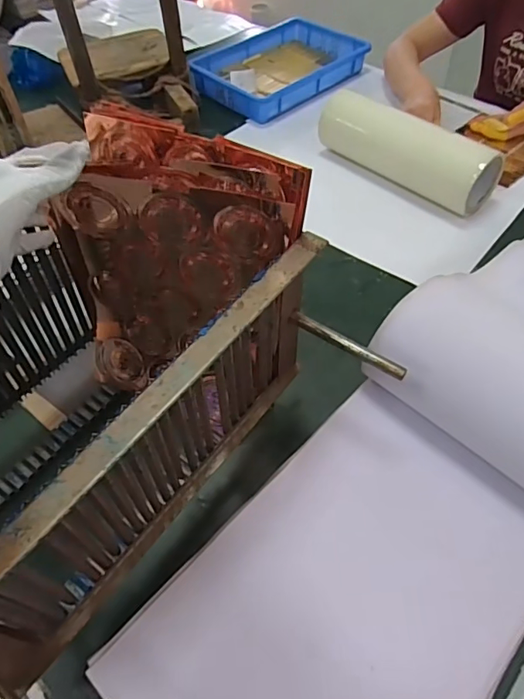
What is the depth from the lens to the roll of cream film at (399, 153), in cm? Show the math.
Edge pixels: (324, 106), (493, 191)
True span parallel to the image plane ≈ 32.3 cm
Apparent span = √((493 - 324)² + (191 - 106)²) = 189 px
Focal length ≈ 490 px
Depth = focal length × true span / apparent span = 490 × 32.3 / 189 = 83.7 cm
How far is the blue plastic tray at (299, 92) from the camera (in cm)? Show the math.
Edge pixels: (212, 100), (364, 40)
True span parallel to the image plane ≈ 37.1 cm
Apparent span = √((364 - 212)² + (100 - 40)²) = 163 px
Depth = focal length × true span / apparent span = 490 × 37.1 / 163 = 111.5 cm
